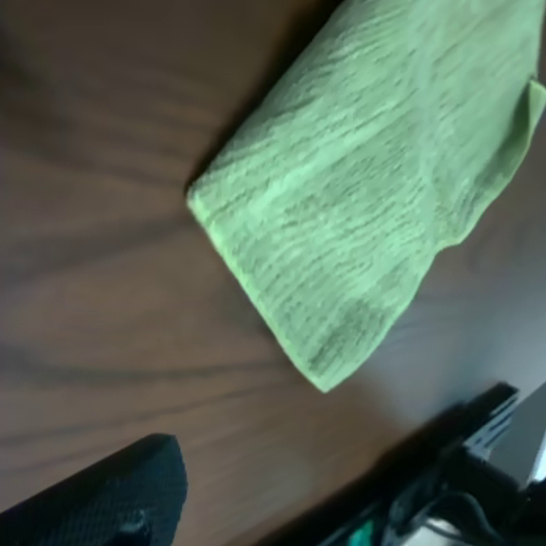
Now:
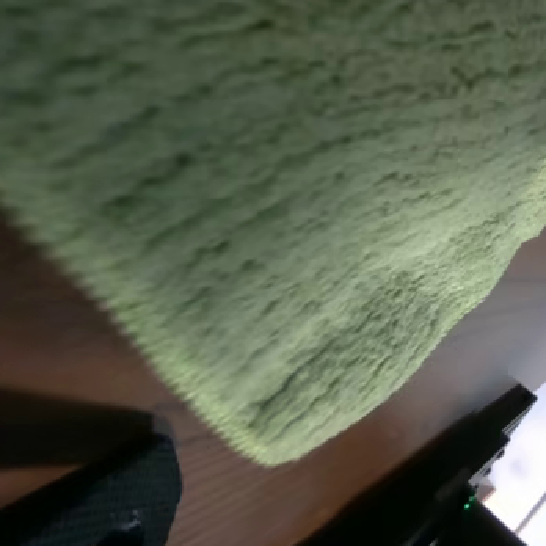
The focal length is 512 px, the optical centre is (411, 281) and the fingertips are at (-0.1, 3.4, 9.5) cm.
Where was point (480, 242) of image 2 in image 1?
[391, 280]
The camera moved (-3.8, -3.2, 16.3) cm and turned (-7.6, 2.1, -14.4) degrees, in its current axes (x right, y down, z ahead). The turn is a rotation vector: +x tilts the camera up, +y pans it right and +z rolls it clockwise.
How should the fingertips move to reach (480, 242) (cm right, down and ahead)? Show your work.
Match in image 1: (391, 280)
Lens distortion: small
With the camera's turn undone = (391, 280) rotated by (7.6, -2.1, 14.4) degrees = (382, 205)
Shift in x = 382 - 480 = -98 px
Pixels from centre = 382 - 411 = -29 px
Depth = (focal length * move right - pixels from centre * move ahead) / shift = (512 * (-3.8) - (-29) * 16.3) / (-98) = (-1945.6 - (-472.7)) / (-98) = -1472.9 / (-98) = 15.0 cm
Right of the camera = (x - centre x) * depth / focal length = (480 - 411) * 15.0 / 512 = 2.0 cm
Down from the camera = (y - centre y) * depth / focal length = (242 - 281) * 15.0 / 512 = -1.1 cm
Offset = (right, down, depth) - fingertips = (2.0, -1.1, 15.0) - (-0.1, 3.4, 9.5) = (2.1, -4.5, 5.5) cm
Between the fingers? no
